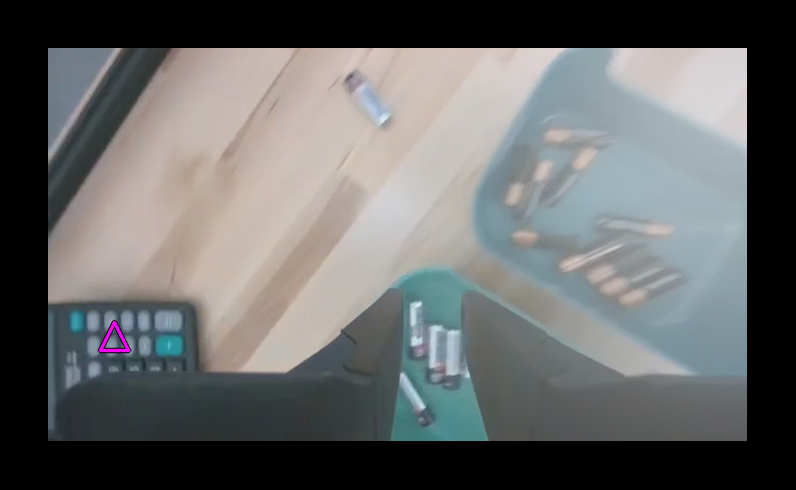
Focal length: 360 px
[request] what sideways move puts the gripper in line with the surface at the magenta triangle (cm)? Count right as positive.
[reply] -26.0
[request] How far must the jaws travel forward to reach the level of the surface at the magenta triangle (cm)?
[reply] 16.2
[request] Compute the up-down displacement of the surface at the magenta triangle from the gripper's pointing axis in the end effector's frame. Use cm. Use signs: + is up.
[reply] -12.1
